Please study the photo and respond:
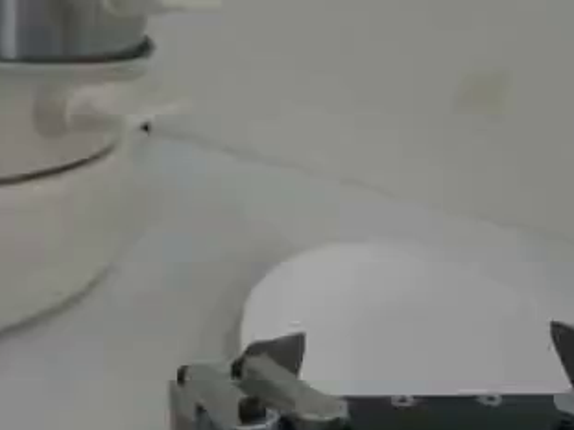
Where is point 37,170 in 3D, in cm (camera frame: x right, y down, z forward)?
(-12.0, -2.2, 32.3)

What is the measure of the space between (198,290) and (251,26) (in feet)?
1.180

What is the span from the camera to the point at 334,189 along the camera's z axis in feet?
2.201

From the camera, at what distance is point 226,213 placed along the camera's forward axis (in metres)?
0.556

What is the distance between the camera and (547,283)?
1.780ft

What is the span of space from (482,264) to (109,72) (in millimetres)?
376

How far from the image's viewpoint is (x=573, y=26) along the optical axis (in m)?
0.601

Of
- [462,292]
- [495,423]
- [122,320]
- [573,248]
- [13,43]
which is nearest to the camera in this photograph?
[495,423]

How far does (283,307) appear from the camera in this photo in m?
0.392

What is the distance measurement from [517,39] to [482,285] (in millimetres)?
309

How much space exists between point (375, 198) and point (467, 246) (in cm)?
12.5

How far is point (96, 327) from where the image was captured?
370 millimetres

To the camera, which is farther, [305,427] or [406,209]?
[406,209]

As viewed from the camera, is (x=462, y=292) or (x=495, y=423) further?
(x=462, y=292)

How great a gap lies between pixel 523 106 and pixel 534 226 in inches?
5.62

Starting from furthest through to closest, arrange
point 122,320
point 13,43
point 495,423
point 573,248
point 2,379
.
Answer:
point 573,248
point 122,320
point 2,379
point 13,43
point 495,423

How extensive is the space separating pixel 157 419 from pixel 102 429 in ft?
0.079

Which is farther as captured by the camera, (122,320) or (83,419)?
(122,320)

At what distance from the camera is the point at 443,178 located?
0.680 m

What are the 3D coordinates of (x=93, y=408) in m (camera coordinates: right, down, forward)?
(-0.089, 0.091, 0.309)

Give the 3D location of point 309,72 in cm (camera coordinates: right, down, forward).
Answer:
(2.7, -15.9, 67.7)

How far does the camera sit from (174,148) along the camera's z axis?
27.40 inches

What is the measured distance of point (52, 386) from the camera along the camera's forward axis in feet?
1.049
